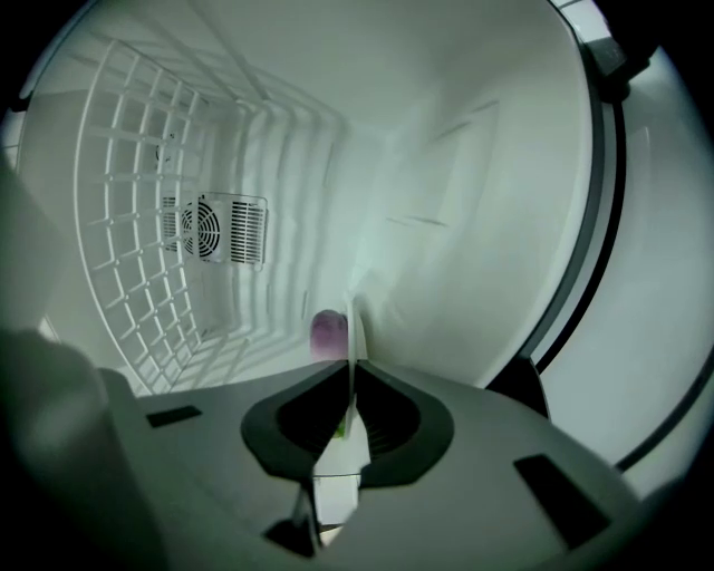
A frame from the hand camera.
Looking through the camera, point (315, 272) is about 24.7cm away.
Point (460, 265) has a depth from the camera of 7.6cm.
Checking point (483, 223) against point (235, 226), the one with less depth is point (483, 223).
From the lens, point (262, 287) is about 24.6cm away.
